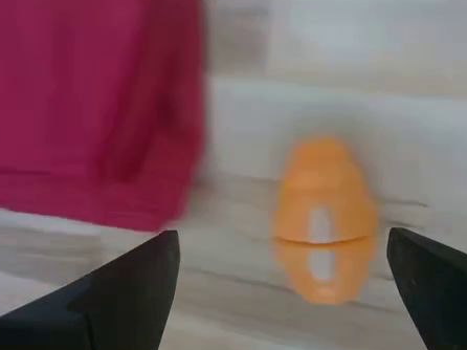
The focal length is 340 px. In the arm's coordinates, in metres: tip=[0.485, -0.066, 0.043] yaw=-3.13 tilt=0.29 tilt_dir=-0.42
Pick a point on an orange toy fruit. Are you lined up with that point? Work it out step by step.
Orange toy fruit: at (327, 212)
Spot straight below the gripper: (296, 216)
Error right in the picture ≈ 0.012 m
Error up in the picture ≈ 0.003 m
Picture right, in the arm's axes = (cos(yaw), sin(yaw)) = (cos(-3.13), sin(-3.13)) = (-1.000, -0.012)
Picture up, in the arm's axes = (-sin(yaw), cos(yaw)) = (0.012, -1.000)
Move = error right · picture right + error up · picture up = 0.012 · (-1.000, -0.012) + 0.003 · (0.012, -1.000) = (-0.012, -0.003) m
Goal = tip + move = (0.485, -0.066) + (-0.012, -0.003) = (0.473, -0.069) m
Distance to move = √((-0.012)² + (-0.003)²) = 0.012 m
Lined up (within 0.02 m)? 0.012 < 0.02, so yes
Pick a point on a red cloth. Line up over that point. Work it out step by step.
Red cloth: at (59, 72)
Spot straight below the gripper: (296, 216)
Error right in the picture ≈ -0.119 m
Error up in the picture ≈ 0.056 m
Picture right, in the arm's axes = (cos(yaw), sin(yaw)) = (cos(-3.13), sin(-3.13)) = (-1.000, -0.012)
Picture up, in the arm's axes = (-sin(yaw), cos(yaw)) = (0.012, -1.000)
Move = error right · picture right + error up · picture up = -0.119 · (-1.000, -0.012) + 0.056 · (0.012, -1.000) = (0.120, -0.055) m
Goal = tip + move = (0.485, -0.066) + (0.120, -0.055) = (0.605, -0.121) m
Distance to move = √(0.120² + (-0.055)²) = 0.132 m
Lined up before moving (within 0.02 m)? 0.132 ≥ 0.02, so no
